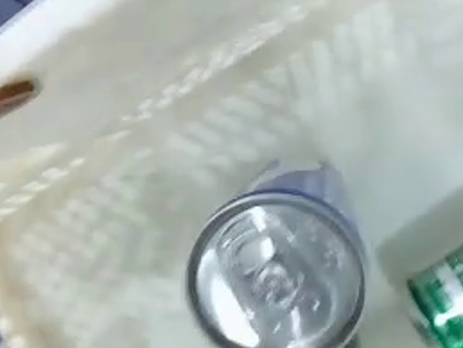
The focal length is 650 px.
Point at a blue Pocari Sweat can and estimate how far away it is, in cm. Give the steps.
Position in the image: (275, 269)
Endpoints: (187, 267), (365, 267)
Span in the image = 365 - 187 = 178 px
True span ≈ 4.9 cm
Depth = focal length * true span / span in the image = 650 * 4.9 / 178 = 17.9 cm
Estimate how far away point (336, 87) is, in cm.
29.1
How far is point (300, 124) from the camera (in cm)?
29.6
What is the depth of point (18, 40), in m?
0.111
